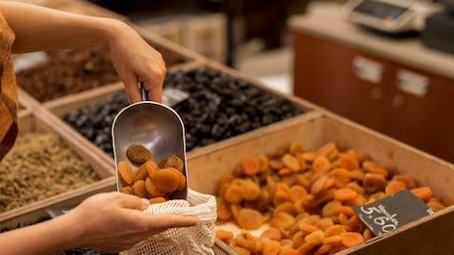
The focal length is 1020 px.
Operator: Give me the depth of the black chalkboard price tag seen at (391,212). No need to be exact. Tell me briefly.
Robot: Roughly 1.7 m.
Operator: Which is further into the scene, the mesh produce bag seen at (180,240) or the wooden crate seen at (117,87)? Tell me briefly.
Robot: Looks like the wooden crate.
Operator: Depth to the metal scoop seen at (149,135), please. No need to be exact. Answer in a sentence.
Robot: Its depth is about 1.7 m.
Operator: Would the metal scoop seen at (149,135) go between two walls 0.06 m apart? Write 1 for yes and 0 for no.
Robot: 0
